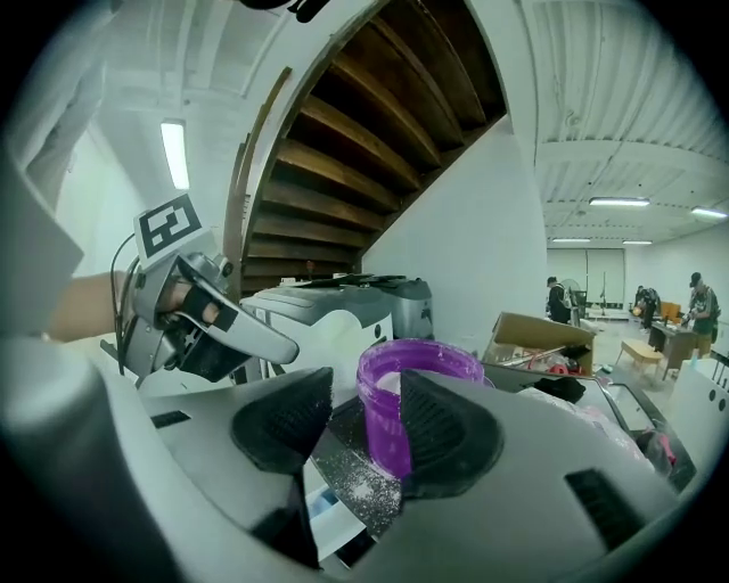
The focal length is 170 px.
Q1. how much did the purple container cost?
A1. can't tell from a photo

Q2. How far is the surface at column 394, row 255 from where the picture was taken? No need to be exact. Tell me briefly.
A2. 1.7 metres.

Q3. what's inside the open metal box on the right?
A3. it looks like cardboard, not metal

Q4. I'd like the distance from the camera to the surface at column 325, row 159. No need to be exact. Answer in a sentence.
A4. That's 1.0 metres.

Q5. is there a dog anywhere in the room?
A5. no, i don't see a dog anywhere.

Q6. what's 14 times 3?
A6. 42

